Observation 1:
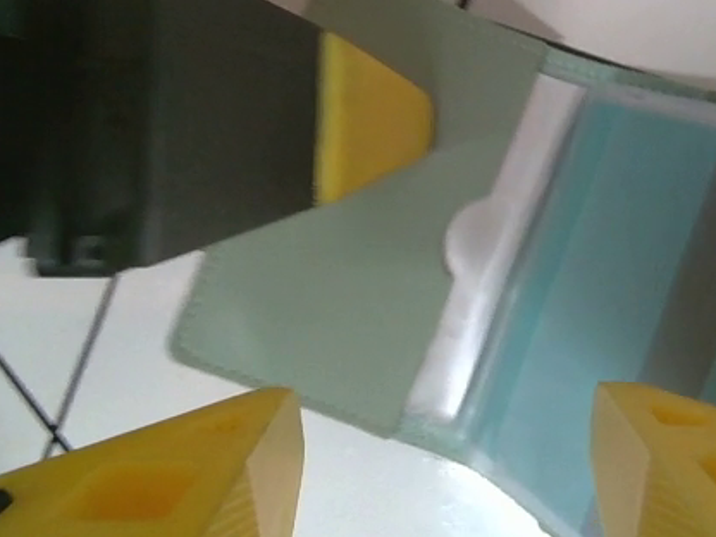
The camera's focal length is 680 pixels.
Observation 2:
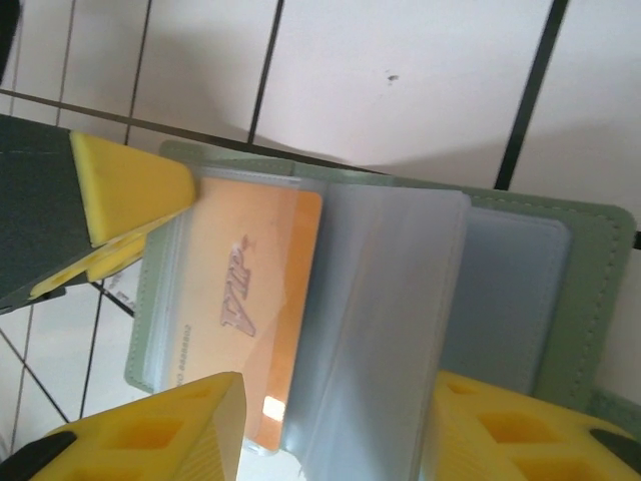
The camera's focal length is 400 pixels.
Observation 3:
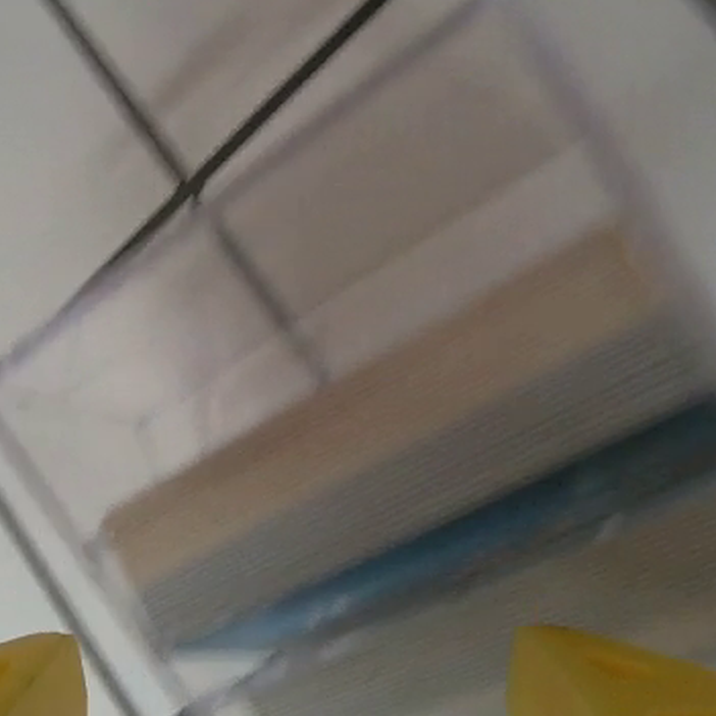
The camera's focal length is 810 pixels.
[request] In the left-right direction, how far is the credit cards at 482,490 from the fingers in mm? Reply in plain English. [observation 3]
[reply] Best guess: 23 mm to the right.
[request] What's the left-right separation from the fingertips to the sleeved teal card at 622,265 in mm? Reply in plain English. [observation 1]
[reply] Roughly 39 mm to the right.
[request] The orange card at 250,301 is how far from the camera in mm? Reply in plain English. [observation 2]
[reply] I'd say 135 mm.
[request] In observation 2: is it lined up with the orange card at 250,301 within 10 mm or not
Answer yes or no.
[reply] No
